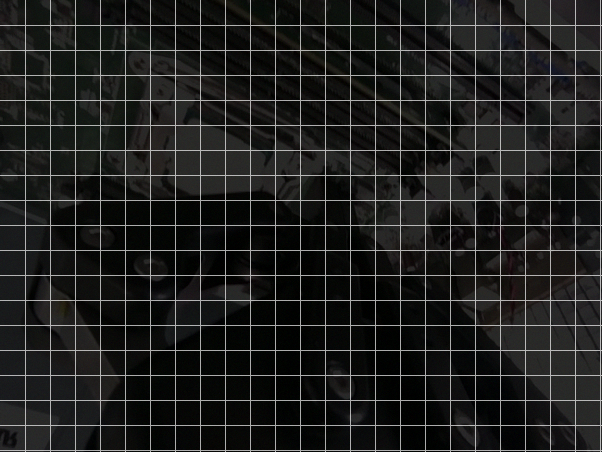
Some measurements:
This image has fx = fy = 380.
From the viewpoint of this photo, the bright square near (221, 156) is 176 millimetres away.
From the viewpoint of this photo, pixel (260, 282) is 112 millimetres away.
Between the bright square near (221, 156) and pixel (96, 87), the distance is 64 millimetres.
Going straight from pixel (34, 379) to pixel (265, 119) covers 294 millimetres.
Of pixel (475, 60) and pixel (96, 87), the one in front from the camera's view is pixel (475, 60).
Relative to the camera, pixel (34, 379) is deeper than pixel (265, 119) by 131 millimetres.
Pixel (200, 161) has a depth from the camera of 179 millimetres.
